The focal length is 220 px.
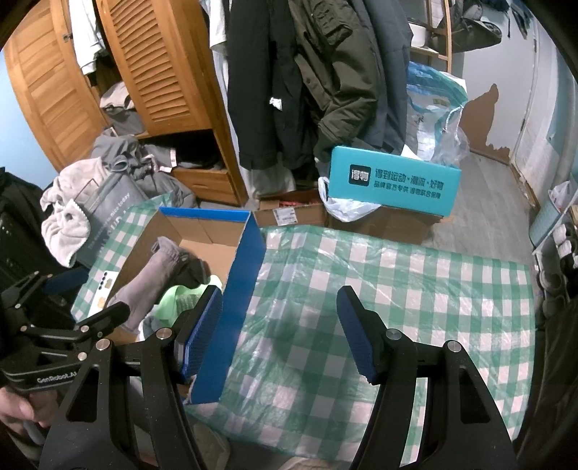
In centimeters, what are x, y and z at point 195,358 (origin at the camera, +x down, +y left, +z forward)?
(4.9, 3.3, 7.4)

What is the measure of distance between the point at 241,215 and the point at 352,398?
1.141 ft

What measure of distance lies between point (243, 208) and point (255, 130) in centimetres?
51.5

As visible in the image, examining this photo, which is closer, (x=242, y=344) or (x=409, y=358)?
(x=409, y=358)

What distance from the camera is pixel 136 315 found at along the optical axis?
32.5cm

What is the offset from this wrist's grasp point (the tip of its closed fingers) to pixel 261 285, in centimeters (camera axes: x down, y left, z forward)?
(5.7, 3.4, 26.6)

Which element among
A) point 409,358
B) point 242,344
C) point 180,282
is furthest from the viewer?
point 180,282

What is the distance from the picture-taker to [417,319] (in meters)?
0.313

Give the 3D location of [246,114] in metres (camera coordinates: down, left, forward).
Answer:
(-0.323, 0.092, 0.540)

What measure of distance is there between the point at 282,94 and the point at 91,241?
0.709 metres

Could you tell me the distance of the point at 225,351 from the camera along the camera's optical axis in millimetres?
291

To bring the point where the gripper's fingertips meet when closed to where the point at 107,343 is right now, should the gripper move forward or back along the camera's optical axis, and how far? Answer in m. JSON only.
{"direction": "back", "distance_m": 0.067}

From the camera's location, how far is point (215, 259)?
17.74 inches

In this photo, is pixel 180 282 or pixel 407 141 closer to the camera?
pixel 180 282

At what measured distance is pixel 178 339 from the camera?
72mm

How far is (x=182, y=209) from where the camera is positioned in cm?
40.1

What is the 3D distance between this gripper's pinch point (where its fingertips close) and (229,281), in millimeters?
181

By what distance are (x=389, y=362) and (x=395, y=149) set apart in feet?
1.732

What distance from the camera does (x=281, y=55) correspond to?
423mm

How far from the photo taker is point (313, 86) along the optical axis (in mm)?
488

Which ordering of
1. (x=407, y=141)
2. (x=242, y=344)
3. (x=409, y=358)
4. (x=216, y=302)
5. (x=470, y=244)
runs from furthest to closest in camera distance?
(x=470, y=244) > (x=407, y=141) > (x=242, y=344) > (x=216, y=302) > (x=409, y=358)

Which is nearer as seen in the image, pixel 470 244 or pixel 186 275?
pixel 186 275

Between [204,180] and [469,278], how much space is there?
1.024 m

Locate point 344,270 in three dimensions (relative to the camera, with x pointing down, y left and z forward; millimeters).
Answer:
(66, -115, 385)

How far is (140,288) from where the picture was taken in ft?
1.091

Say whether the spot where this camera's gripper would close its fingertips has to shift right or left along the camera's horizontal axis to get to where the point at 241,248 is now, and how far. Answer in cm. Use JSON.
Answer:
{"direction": "left", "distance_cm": 5.8}

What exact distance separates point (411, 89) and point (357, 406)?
651 millimetres
